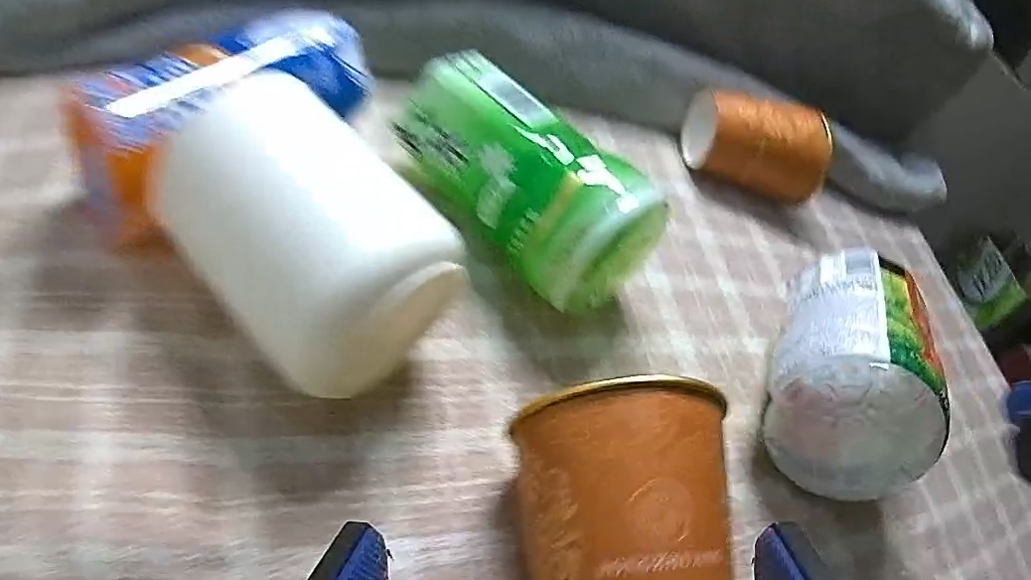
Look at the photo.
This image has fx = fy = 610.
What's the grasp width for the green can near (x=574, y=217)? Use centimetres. 6 centimetres.
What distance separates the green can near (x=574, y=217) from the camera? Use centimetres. 22 centimetres.
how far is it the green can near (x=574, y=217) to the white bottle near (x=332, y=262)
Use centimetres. 10 centimetres.
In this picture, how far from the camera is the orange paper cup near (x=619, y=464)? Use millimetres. 157 millimetres.
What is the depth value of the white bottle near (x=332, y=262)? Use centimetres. 15 centimetres.
